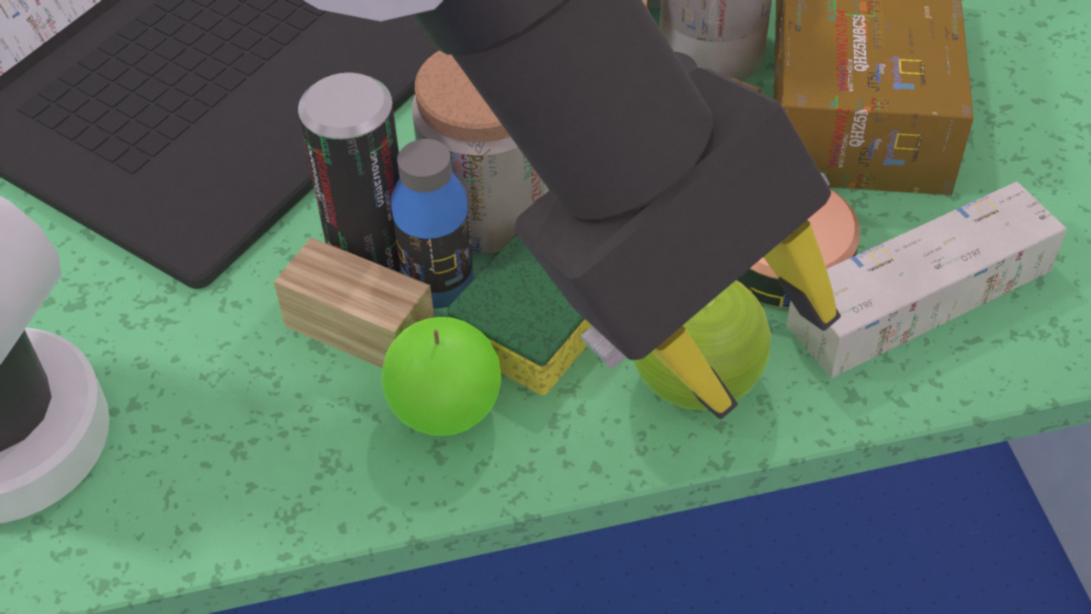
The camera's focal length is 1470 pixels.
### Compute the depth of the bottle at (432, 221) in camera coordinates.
Approximately 33.2 inches.

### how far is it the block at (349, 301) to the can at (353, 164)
I'd say 3.2 inches.

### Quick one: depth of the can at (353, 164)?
The depth is 32.7 inches.

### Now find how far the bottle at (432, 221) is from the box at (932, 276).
Around 11.5 inches.

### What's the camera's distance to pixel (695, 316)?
Roughly 31.6 inches from the viewpoint.

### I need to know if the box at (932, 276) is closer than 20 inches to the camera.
No

